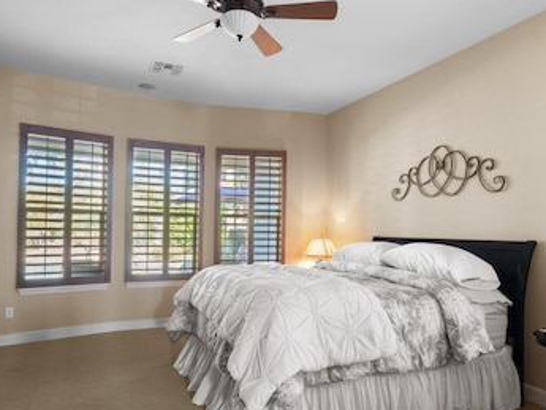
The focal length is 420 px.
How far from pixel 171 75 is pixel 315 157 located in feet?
7.84

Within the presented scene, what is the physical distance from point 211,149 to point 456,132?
3154 millimetres

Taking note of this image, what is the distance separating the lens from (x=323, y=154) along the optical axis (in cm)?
632

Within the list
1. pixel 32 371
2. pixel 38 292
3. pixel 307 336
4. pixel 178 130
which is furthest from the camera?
pixel 178 130

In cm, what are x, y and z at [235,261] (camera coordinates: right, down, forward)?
(-52, 81, 584)

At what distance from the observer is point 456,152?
13.2ft

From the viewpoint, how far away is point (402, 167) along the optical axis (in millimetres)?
4763

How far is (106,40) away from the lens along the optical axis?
3984mm

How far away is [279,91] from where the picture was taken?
5.33 meters

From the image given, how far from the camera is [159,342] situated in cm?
471

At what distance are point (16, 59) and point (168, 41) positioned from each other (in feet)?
5.59

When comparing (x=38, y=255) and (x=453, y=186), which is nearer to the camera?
(x=453, y=186)

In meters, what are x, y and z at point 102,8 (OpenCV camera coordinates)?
(-1.32, -1.50, 3.44)

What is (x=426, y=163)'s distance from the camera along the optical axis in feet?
14.4

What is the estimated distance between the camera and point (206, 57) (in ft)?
14.2

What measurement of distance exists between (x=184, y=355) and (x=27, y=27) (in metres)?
3.13

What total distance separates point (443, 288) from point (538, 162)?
1306 mm

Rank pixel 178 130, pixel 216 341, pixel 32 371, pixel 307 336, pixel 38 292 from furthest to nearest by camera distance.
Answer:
pixel 178 130 > pixel 38 292 > pixel 32 371 > pixel 216 341 > pixel 307 336

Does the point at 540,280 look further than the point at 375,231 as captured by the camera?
No

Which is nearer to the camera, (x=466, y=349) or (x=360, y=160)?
(x=466, y=349)

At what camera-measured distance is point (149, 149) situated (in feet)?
18.1

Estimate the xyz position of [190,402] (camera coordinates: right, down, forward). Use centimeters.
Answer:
(-62, 151, 313)

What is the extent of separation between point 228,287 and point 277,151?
3.28 metres
